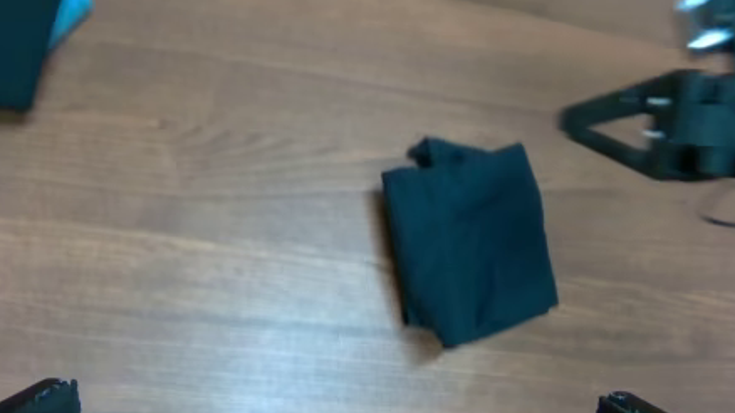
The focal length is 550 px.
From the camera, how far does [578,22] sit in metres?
0.776

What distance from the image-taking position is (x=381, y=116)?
0.618 m

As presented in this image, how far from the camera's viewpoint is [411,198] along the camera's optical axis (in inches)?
21.13

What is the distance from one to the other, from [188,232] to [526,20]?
528 millimetres

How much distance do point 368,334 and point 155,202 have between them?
237 millimetres

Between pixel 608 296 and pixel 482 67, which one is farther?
pixel 482 67

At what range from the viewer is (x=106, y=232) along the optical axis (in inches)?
18.97

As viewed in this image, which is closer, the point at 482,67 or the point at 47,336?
the point at 47,336

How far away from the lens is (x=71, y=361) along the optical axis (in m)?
0.433

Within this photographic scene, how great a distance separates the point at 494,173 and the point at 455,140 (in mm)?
93

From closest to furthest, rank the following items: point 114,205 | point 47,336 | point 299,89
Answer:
point 47,336 < point 114,205 < point 299,89

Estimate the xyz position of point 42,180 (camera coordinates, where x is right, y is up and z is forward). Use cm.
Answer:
(-29.8, 2.4, 48.3)

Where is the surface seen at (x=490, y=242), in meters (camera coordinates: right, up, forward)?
(0.119, -0.035, 0.535)

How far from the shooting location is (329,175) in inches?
22.45

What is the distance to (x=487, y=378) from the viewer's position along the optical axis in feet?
1.746

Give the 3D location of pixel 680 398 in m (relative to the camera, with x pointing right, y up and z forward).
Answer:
(0.330, -0.203, 0.586)

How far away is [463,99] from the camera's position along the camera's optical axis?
66.2 centimetres

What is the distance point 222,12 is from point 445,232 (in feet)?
1.154

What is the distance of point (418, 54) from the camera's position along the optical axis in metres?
0.671

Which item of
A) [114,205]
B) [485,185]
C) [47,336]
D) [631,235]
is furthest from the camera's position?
[631,235]

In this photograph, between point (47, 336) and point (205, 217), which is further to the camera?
point (205, 217)

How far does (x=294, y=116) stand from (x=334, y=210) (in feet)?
0.375

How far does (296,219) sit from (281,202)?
0.023m
